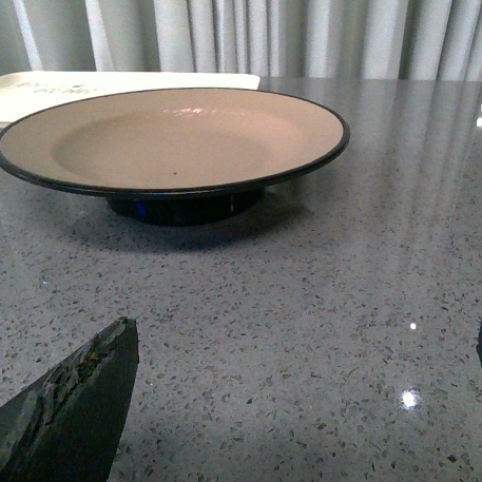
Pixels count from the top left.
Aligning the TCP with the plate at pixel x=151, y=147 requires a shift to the left.
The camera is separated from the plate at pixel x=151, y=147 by 326 millimetres.
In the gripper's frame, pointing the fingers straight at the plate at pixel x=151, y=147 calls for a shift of 97 millimetres left and 33 millimetres down.
